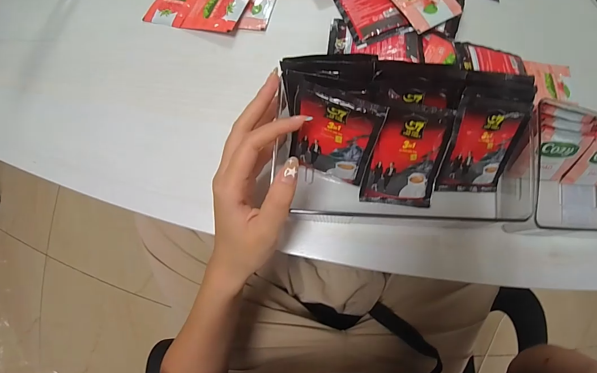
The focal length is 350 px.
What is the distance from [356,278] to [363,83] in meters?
0.351

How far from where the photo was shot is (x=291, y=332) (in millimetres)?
454

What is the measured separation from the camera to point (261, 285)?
18.32 inches

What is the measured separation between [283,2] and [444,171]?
0.259 metres

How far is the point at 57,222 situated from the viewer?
1163 millimetres

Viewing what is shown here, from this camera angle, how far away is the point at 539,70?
1.022 feet

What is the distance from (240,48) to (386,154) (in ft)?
0.646

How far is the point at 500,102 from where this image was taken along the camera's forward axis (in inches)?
8.98

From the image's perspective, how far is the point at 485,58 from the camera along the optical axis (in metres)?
0.306

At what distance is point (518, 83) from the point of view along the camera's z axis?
0.709ft

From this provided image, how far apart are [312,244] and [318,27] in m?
0.227

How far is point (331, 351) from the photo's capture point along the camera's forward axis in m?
0.440

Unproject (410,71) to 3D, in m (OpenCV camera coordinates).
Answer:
(0.079, -0.081, 0.228)

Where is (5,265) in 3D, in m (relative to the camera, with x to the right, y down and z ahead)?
(-1.354, 0.408, 1.149)

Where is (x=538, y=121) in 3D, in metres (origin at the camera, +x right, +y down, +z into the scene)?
(0.194, -0.048, 0.229)

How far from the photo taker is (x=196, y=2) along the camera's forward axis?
36.4cm
